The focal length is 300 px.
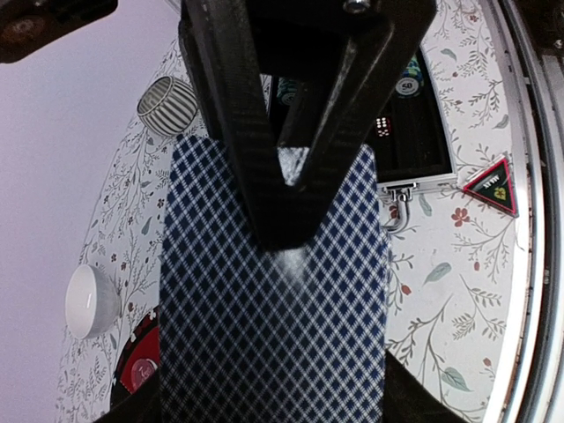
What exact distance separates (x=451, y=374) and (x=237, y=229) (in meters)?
0.247

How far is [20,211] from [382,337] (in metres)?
0.620

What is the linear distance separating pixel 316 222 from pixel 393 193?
0.206 metres

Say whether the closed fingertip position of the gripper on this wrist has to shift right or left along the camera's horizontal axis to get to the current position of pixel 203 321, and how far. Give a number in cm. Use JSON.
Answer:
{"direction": "left", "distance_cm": 1.9}

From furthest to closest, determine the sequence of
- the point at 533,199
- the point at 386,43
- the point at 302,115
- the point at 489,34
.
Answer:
the point at 489,34, the point at 533,199, the point at 302,115, the point at 386,43

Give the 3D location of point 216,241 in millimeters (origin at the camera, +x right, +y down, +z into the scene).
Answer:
(-16, 9, 76)

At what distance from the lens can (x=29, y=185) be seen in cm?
43.3

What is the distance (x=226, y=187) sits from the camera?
78 millimetres

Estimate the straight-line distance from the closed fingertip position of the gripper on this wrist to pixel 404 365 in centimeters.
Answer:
19.5

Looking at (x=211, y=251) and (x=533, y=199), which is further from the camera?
(x=533, y=199)

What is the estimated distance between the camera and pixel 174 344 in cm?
6.6

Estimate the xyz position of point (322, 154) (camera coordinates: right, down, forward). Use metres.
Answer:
(0.011, -0.014, 0.076)

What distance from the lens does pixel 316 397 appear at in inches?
2.56

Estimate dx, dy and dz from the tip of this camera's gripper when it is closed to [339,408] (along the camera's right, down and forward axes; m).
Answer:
(0.015, 0.000, -0.029)

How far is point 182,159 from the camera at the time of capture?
0.250 feet

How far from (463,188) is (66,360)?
28.95 inches

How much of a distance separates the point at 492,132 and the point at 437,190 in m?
0.094

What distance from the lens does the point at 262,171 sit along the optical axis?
7.2 centimetres

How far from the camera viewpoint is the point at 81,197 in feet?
1.755

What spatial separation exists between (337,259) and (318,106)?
55 mm

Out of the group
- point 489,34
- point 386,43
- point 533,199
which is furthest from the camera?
point 489,34

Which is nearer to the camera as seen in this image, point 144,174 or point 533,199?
point 533,199

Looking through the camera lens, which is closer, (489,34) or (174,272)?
(174,272)

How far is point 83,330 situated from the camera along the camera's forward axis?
37.5 cm

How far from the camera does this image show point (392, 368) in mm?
73

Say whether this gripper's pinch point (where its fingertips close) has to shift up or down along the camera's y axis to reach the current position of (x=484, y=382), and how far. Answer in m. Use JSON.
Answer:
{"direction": "down", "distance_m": 0.098}

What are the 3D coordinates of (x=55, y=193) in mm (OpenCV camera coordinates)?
(-444, -29, 483)
